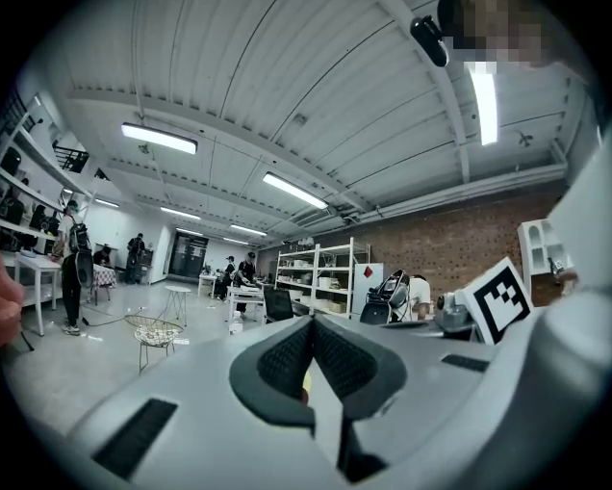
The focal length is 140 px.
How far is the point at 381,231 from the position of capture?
2888 mm

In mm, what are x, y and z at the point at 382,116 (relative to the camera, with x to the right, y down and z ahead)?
(855, -1433, 1189)

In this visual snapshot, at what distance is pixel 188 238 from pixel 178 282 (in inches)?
73.12

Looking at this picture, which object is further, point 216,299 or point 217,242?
point 217,242

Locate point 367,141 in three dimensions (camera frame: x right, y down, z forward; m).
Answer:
(0.795, -1.356, 1.569)

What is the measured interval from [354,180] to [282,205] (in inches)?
76.26

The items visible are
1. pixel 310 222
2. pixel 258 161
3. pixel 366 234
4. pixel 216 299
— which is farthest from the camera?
pixel 216 299

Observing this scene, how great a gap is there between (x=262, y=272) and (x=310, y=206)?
371.5 centimetres

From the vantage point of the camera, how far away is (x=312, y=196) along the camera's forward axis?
240.5cm

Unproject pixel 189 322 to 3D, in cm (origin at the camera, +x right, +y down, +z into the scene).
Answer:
(-233.5, 155.1, 226.2)

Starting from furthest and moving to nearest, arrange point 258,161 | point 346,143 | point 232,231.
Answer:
point 232,231, point 258,161, point 346,143

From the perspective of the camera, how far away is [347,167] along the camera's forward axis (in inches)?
83.76

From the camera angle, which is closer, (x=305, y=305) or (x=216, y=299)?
(x=305, y=305)

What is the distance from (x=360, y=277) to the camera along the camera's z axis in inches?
94.64

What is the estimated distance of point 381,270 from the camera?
2.12m

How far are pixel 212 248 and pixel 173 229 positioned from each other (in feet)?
5.96

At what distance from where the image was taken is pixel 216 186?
289.8 cm

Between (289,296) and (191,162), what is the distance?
9.926 feet

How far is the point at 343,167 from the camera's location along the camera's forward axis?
2.14 m

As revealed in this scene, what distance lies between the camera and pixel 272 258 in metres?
5.76

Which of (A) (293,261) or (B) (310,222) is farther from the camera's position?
(A) (293,261)

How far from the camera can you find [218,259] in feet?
17.52

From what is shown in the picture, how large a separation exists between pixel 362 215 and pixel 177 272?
676.2cm
